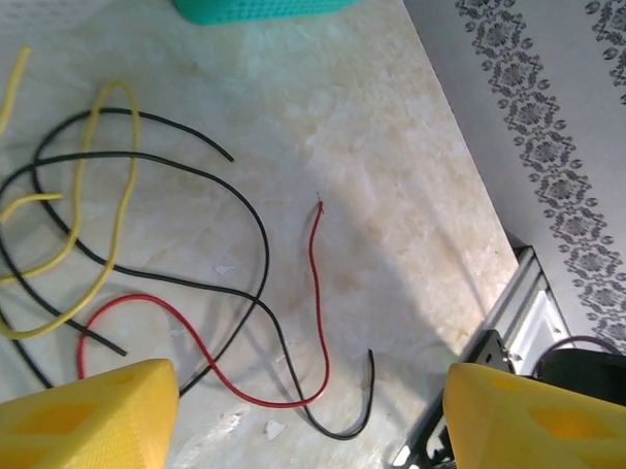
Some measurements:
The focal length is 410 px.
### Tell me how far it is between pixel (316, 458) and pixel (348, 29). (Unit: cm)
42.4 centimeters

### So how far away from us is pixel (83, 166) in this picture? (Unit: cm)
23.5 centimeters

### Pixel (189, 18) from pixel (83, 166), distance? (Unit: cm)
14.7 centimeters

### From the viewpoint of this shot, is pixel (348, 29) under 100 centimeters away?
yep

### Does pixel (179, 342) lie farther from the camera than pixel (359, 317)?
nope

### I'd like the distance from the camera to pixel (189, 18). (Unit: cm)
30.3 centimeters

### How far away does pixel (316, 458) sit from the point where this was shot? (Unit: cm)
29.4 centimeters

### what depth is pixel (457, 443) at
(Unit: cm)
8.8 centimeters

